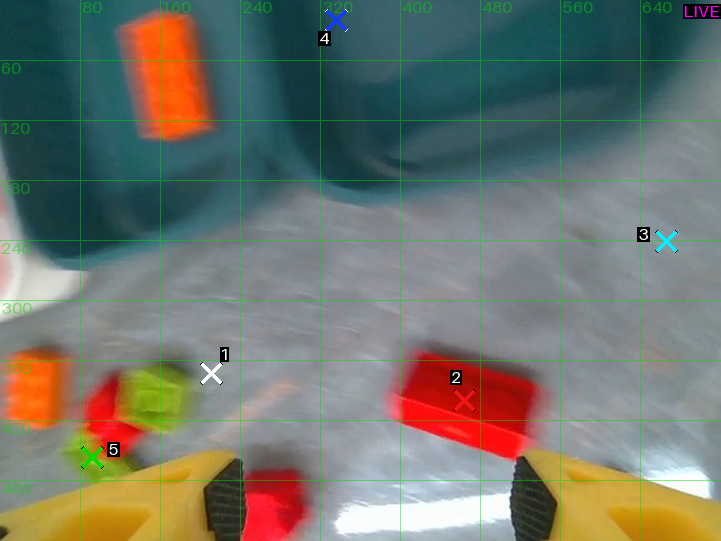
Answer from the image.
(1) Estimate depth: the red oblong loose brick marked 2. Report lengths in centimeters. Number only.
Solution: 22.8
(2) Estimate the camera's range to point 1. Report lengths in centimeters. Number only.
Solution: 31.3
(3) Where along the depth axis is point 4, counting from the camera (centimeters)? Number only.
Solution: 26.6
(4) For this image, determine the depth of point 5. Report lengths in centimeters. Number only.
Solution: 34.1
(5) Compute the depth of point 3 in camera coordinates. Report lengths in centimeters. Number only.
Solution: 21.9
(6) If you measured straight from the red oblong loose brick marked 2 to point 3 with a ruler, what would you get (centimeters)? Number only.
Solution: 11.3
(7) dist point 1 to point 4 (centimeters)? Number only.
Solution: 21.3
